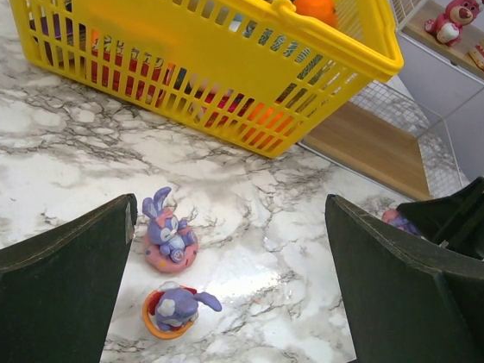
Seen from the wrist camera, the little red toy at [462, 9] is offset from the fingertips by 27.6cm right.
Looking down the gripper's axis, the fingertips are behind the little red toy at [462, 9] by 32.4cm.
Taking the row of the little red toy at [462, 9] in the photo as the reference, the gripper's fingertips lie below it.
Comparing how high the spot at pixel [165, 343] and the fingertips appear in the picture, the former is lower.
